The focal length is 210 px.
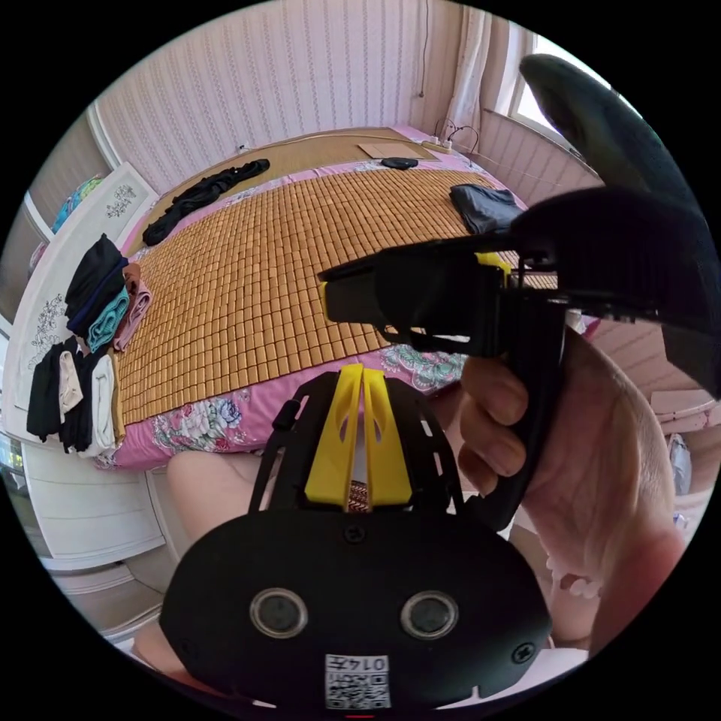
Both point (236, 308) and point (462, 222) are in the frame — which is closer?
point (236, 308)

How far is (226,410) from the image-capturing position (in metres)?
0.39

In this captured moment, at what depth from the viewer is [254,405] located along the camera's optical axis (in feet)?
1.30

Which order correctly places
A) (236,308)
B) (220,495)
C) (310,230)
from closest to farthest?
(220,495) < (236,308) < (310,230)

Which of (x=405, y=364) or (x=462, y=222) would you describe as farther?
(x=462, y=222)

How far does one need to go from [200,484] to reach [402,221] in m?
0.89

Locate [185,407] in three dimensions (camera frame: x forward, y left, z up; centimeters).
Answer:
(38.8, 42.2, -9.3)

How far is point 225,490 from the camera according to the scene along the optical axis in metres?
0.36

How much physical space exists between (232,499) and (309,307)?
0.46 m

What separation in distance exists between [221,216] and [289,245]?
1.499ft

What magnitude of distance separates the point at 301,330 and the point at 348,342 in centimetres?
10.7

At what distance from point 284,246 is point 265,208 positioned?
11.30 inches

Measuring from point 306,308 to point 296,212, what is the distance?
422mm

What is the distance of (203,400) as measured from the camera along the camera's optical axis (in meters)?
0.40

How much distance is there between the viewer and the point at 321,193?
616 millimetres

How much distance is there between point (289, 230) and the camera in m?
0.55

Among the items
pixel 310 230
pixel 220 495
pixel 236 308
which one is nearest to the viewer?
pixel 220 495

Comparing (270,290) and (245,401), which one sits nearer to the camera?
(245,401)

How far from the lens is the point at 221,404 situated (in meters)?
0.39

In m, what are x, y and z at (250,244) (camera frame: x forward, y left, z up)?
(0.538, 0.353, 0.385)

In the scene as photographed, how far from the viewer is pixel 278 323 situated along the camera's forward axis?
0.45m

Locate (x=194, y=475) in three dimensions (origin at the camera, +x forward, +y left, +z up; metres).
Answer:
(0.358, 0.395, -0.251)

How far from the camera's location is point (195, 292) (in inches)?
19.09
